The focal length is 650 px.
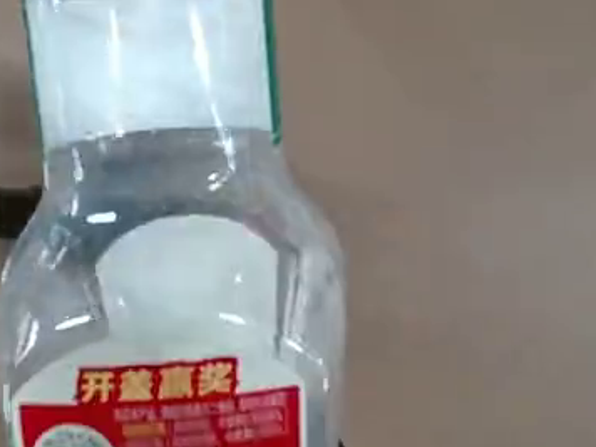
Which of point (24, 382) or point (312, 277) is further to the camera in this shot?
point (312, 277)

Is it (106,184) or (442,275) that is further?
(442,275)

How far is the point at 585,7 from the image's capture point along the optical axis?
555 mm

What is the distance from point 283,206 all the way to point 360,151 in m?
0.475

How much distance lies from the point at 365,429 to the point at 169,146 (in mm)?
517

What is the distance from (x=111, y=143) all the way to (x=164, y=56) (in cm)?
1.5

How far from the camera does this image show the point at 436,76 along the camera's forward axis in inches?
22.53

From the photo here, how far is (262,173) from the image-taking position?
101 millimetres

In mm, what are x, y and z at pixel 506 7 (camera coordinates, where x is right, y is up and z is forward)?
(179, 187, 565)

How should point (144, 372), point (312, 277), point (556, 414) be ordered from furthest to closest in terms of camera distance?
point (556, 414) > point (312, 277) > point (144, 372)

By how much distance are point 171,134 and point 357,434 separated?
1.704 ft

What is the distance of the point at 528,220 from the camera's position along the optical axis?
1.829ft

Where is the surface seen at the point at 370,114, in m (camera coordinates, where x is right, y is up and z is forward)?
(0.064, 0.097, 0.580)

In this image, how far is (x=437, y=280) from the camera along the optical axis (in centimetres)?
56.7

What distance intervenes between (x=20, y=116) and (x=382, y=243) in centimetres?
38.0

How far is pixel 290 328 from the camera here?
0.097 m

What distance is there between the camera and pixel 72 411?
0.090 meters

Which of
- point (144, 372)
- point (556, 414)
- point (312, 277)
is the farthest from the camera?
point (556, 414)

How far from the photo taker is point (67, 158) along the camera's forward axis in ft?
0.316

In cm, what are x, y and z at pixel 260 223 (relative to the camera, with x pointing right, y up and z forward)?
(-0.6, 0.0, 9.9)

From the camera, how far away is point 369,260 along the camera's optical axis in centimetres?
57.6

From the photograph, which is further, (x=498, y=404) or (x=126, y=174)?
(x=498, y=404)

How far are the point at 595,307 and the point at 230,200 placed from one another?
1.701 feet
